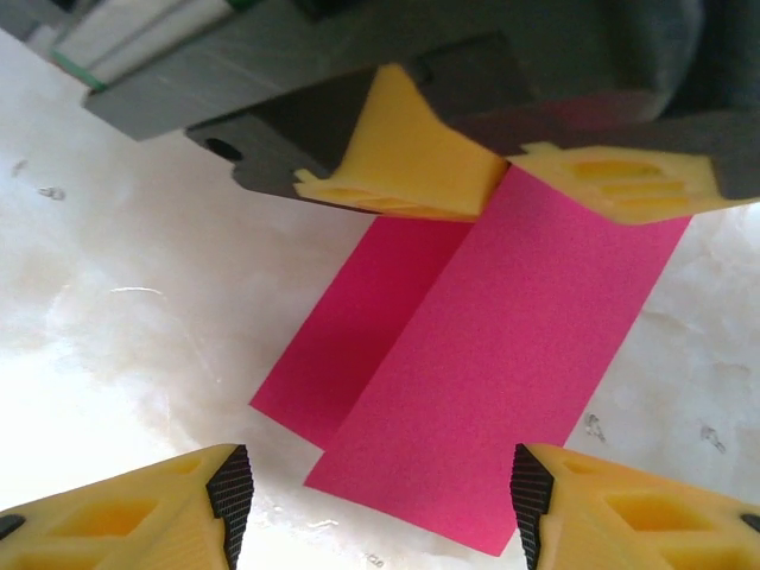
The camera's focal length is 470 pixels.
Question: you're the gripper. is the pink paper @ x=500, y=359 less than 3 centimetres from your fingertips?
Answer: no

